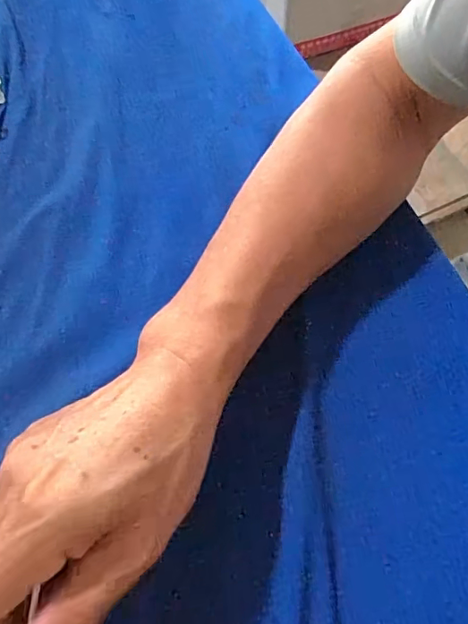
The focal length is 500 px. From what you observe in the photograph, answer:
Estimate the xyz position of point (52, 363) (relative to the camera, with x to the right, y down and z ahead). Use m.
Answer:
(-0.105, 0.026, 0.303)

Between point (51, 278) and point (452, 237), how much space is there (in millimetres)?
1057

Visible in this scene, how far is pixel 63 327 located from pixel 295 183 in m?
0.164

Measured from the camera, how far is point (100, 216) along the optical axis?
343mm

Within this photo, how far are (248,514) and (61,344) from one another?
142 mm

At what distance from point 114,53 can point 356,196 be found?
0.838 feet

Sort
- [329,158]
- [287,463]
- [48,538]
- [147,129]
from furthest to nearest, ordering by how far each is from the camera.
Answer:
[147,129] → [287,463] → [329,158] → [48,538]

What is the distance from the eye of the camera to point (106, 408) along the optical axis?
0.787 ft

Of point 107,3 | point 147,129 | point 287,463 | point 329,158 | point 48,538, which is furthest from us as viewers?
point 107,3

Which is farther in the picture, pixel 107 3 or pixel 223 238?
pixel 107 3

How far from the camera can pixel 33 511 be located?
0.206 m

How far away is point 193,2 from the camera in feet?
1.378

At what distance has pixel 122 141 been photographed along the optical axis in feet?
1.200

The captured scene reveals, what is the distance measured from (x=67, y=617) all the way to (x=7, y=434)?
0.343 feet

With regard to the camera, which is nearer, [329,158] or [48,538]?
[48,538]

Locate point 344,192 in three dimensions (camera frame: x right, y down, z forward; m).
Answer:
(0.065, -0.072, 0.285)

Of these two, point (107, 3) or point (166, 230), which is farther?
point (107, 3)

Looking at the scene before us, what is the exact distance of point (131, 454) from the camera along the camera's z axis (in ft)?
0.737

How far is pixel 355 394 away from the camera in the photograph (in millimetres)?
323

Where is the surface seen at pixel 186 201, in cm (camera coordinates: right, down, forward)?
(-3.4, -8.0, 34.7)

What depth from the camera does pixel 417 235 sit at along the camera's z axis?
0.330m

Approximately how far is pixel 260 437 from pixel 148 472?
0.330ft

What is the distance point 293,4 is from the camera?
101.9 cm
